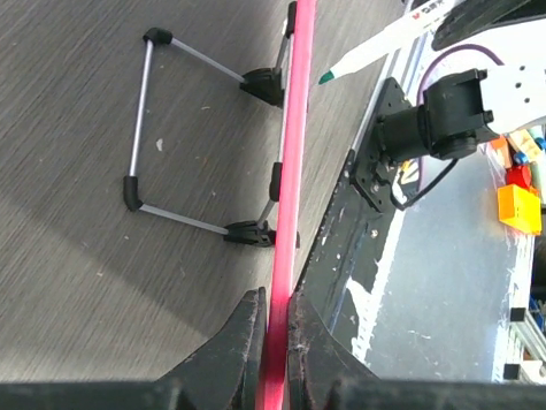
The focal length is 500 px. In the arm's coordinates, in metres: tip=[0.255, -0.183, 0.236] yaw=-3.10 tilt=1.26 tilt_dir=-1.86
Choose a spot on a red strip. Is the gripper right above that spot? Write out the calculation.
Red strip: pixel (283, 268)
Going straight down, the gripper lands at: (18, 334)
Error right in the image ~ -0.010 m (measured parallel to the ground, though from here the point appears right of the landing spot)
Error up in the image ~ 0.007 m
Image right, in the arm's axes = (cos(yaw), sin(yaw)) = (cos(-3.10), sin(-3.10)) = (-0.999, -0.042)
Image up, in the arm's axes = (-sin(yaw), cos(yaw)) = (0.042, -0.999)
Move = error right * image right + error up * image up = -0.010 * (-0.999, -0.042) + 0.007 * (0.042, -0.999) = (0.010, -0.007) m
Target = tip + move = (0.255, -0.183) + (0.010, -0.007) = (0.265, -0.190) m
Length of the move = sqrt(0.010**2 + (-0.007)**2) = 0.012 m
Lined up (within 0.02 m)? 0.012 < 0.02, so yes
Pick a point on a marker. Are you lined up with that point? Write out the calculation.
Marker: pixel (429, 15)
Going straight down, the gripper lands at: (18, 334)
Error right in the image ~ 0.061 m
Error up in the image ~ 0.121 m
Image right, in the arm's axes = (cos(yaw), sin(yaw)) = (cos(-3.10), sin(-3.10)) = (-0.999, -0.042)
Image up, in the arm's axes = (-sin(yaw), cos(yaw)) = (0.042, -0.999)
Move = error right * image right + error up * image up = 0.061 * (-0.999, -0.042) + 0.121 * (0.042, -0.999) = (-0.056, -0.123) m
Target = tip + move = (0.255, -0.183) + (-0.056, -0.123) = (0.199, -0.306) m
Length of the move = sqrt((-0.056)**2 + (-0.123)**2) = 0.135 m
Lined up (within 0.02 m)? 0.135 >= 0.02, so no
